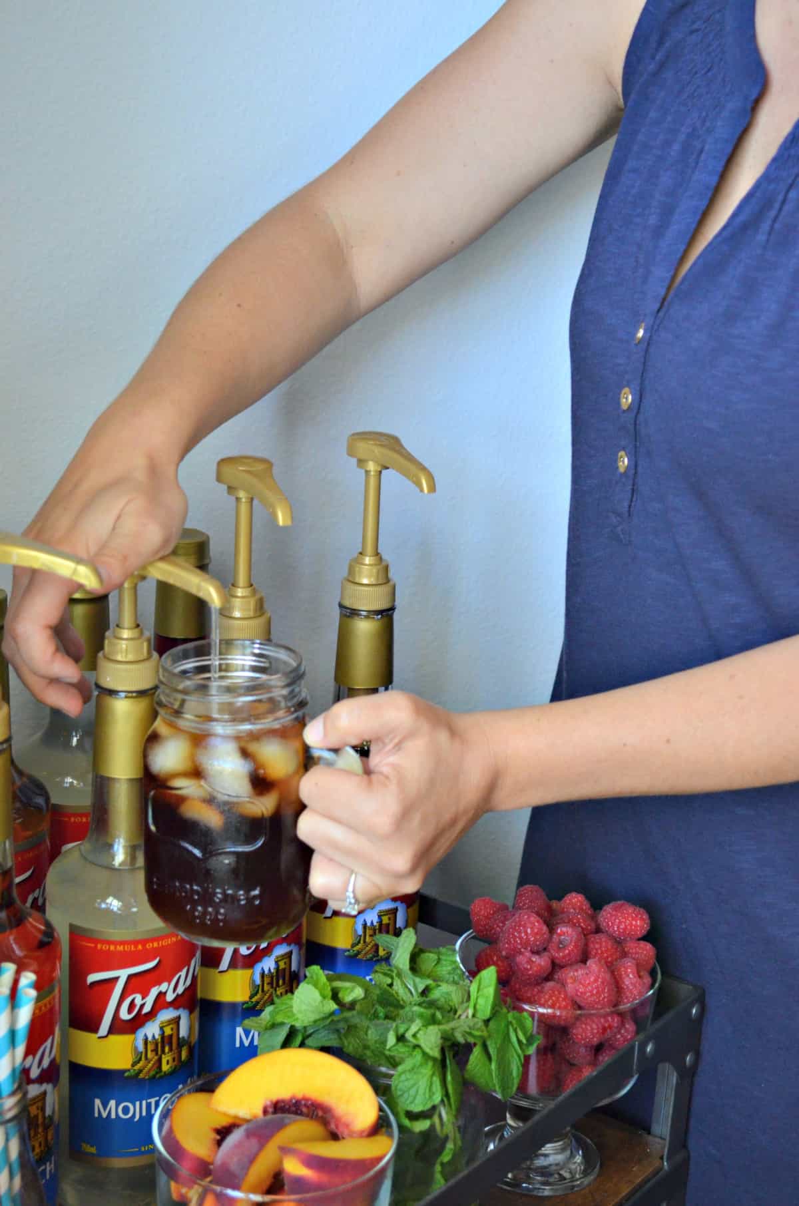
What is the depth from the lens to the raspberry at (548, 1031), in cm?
83.2
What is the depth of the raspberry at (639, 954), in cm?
90.4
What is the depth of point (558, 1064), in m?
0.840
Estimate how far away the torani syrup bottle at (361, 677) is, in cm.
88.6
